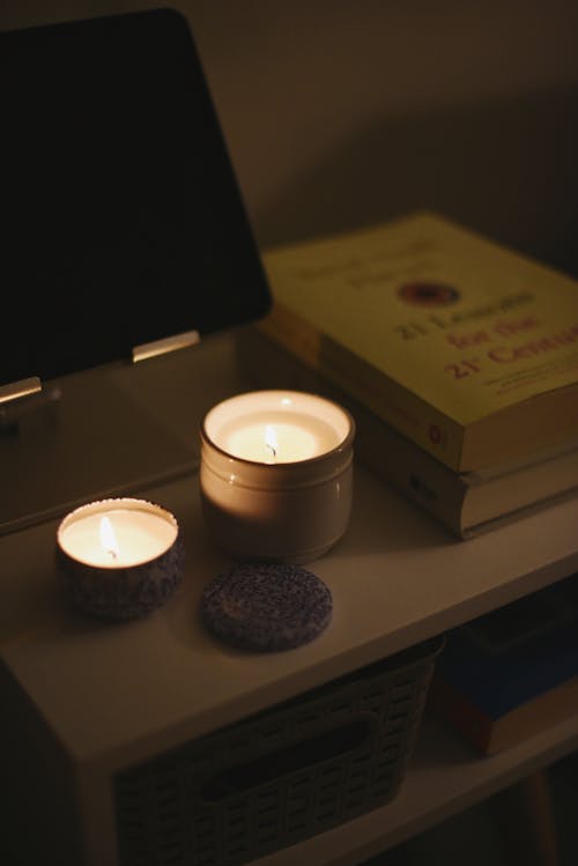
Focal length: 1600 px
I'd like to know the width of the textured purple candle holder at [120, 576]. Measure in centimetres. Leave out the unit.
6.4
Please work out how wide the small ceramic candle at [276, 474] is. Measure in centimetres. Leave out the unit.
8.5
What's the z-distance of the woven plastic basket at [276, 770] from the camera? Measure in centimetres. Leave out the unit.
95.2
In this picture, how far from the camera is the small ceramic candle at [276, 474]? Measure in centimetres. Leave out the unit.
87.1
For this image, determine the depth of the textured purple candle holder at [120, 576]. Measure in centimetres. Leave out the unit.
84.2
